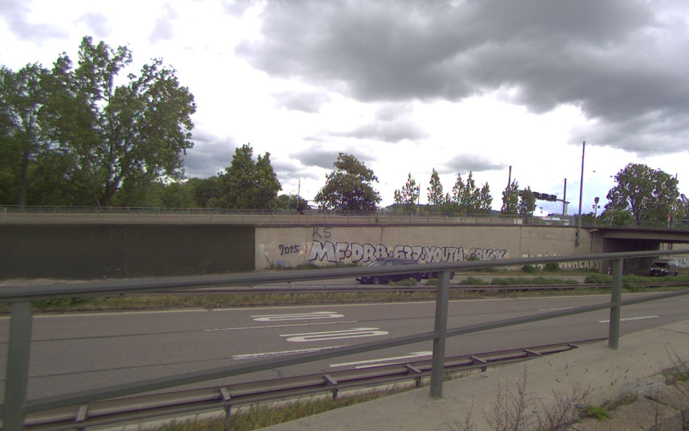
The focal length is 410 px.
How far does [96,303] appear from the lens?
52.2 ft

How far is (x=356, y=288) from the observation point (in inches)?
897

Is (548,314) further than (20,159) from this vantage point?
No

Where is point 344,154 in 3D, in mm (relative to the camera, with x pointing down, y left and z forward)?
(-7103, -76, 49857)

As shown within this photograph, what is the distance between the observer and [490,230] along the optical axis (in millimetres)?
49139

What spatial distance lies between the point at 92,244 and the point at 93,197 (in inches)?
648

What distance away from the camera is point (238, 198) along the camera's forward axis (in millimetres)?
42946

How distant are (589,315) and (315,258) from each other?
878 inches

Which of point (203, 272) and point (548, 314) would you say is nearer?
point (548, 314)

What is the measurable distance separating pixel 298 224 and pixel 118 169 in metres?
23.5

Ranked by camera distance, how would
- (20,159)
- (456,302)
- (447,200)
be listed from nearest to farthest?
(456,302), (20,159), (447,200)

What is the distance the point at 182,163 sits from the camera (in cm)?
4447

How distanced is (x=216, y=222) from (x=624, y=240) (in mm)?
65811

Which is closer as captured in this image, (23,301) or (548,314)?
(23,301)

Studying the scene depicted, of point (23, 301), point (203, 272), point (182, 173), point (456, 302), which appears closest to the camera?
point (23, 301)

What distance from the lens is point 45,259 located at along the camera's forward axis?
2756cm

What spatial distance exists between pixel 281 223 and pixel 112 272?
13.2 m

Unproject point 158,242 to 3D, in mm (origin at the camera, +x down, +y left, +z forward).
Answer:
(1964, 13754, 30833)

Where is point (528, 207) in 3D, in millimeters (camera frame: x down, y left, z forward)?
(-1353, -31784, 69730)

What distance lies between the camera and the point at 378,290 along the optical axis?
894 inches

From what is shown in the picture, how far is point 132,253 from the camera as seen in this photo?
1181 inches

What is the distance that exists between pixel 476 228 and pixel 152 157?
3565 cm

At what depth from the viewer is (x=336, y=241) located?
125 ft
